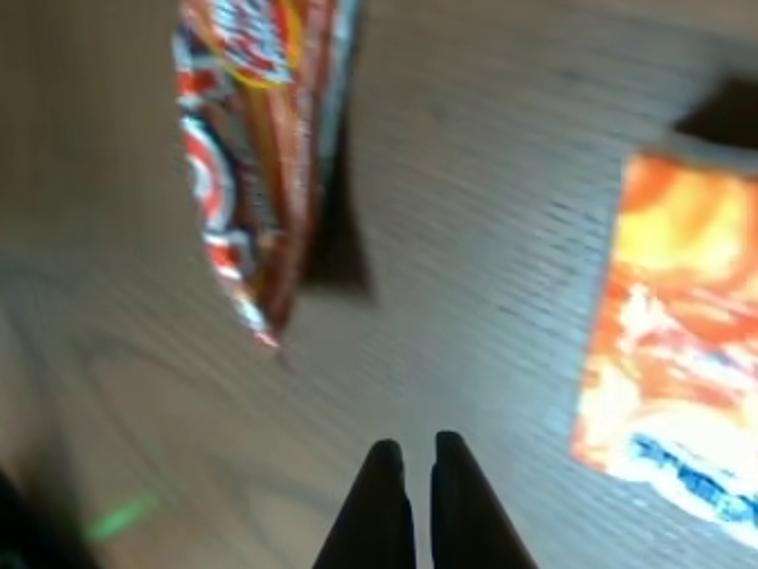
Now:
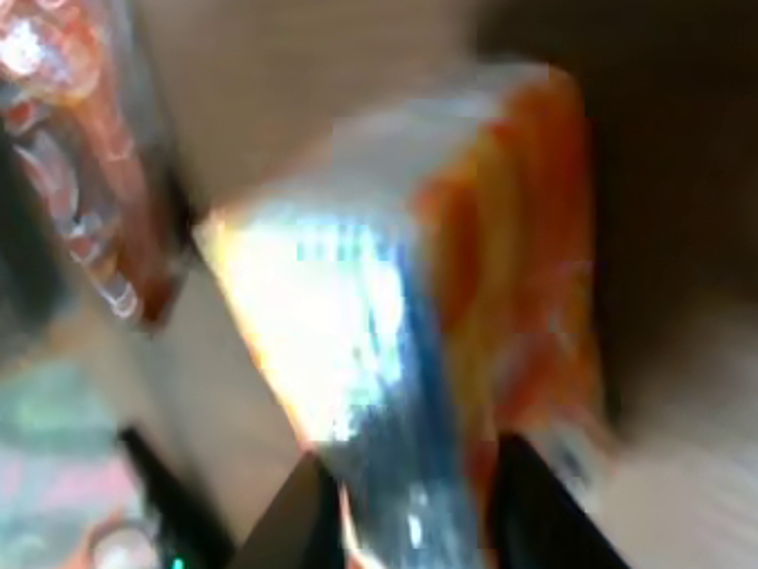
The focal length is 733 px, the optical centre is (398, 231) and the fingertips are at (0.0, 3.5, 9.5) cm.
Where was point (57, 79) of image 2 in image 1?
[258, 56]
